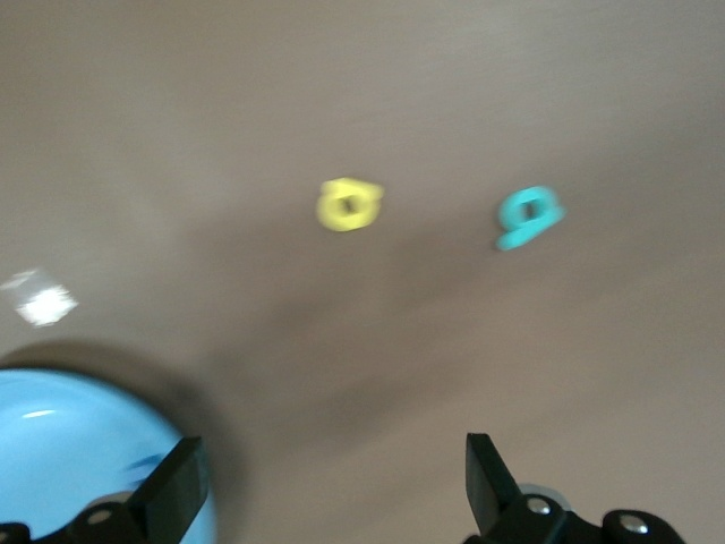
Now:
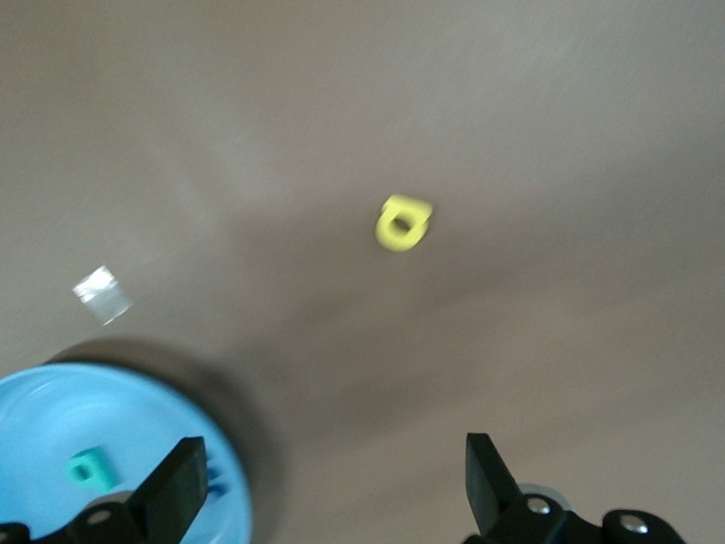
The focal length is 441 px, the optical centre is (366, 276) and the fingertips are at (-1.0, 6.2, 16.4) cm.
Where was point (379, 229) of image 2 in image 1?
[320, 209]
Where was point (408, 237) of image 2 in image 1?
[357, 219]
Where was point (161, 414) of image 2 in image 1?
[117, 424]
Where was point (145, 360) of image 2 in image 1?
[95, 366]
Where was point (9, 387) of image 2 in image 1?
out of view
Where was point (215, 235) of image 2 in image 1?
[161, 238]
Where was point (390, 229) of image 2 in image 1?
[334, 210]
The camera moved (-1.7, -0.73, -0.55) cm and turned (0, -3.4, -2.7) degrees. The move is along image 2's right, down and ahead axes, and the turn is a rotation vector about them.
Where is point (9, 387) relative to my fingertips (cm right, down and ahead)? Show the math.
Same point in image 1: out of view, so can't triangulate
Estimated depth: about 27.0 cm
Right of the camera: about -22.1 cm
Down from the camera: about 6.8 cm
From the fingertips = (right, down, depth) - fingertips = (-22.1, 6.8, 27.0) - (-1.0, 6.2, 16.4) = (-21.1, 0.6, 10.6) cm
Between the fingers? no
